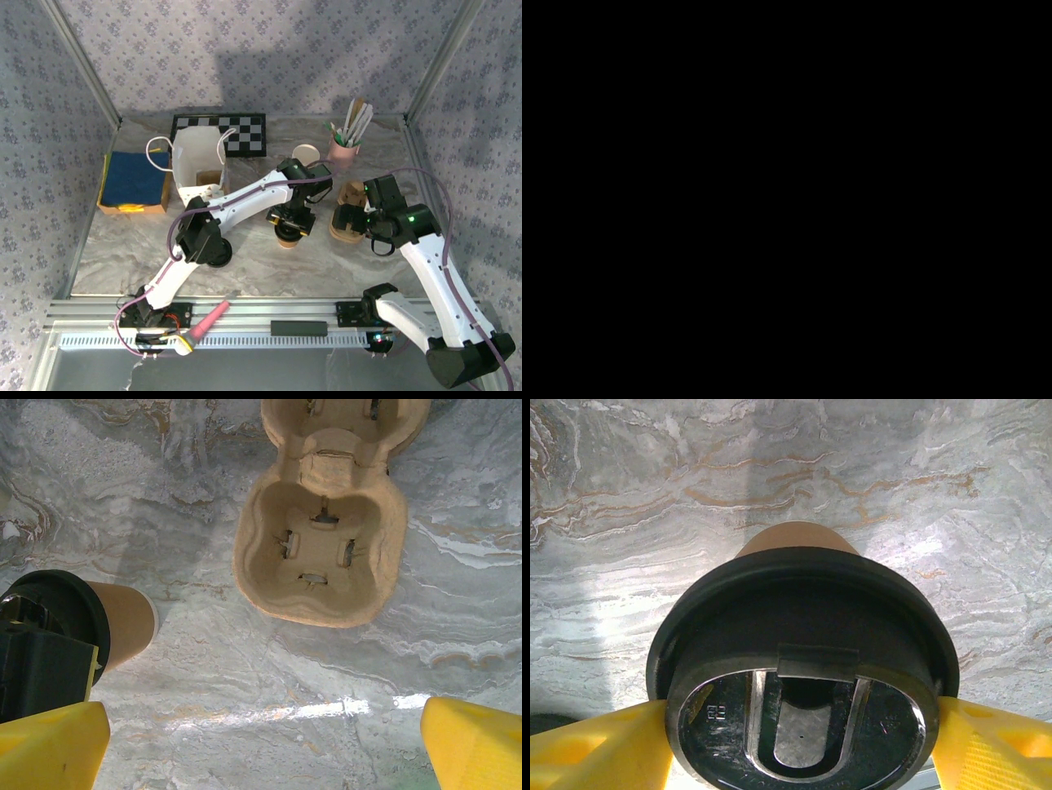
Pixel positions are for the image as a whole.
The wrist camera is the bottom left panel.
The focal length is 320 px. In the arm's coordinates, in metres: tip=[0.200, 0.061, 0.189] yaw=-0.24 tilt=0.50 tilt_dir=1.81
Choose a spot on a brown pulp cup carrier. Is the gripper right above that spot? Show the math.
Brown pulp cup carrier: at (322, 546)
Where the gripper would land: (315, 636)
Offset right in the picture ≈ 0.008 m
Offset up in the picture ≈ 0.071 m
Picture right, in the arm's axes = (cos(yaw), sin(yaw)) = (cos(-0.24), sin(-0.24)) = (0.971, -0.238)
Picture up, in the arm's axes = (-sin(yaw), cos(yaw)) = (0.238, 0.971)
Move = offset right × picture right + offset up × picture up = 0.008 × (0.971, -0.238) + 0.071 × (0.238, 0.971) = (0.025, 0.067) m
New position = tip + move = (0.200, 0.061) + (0.025, 0.067) = (0.225, 0.128) m
Length of the move = √(0.025² + 0.067²) = 0.072 m
Lined up (within 0.02 m)? 0.072 ≥ 0.02, so no
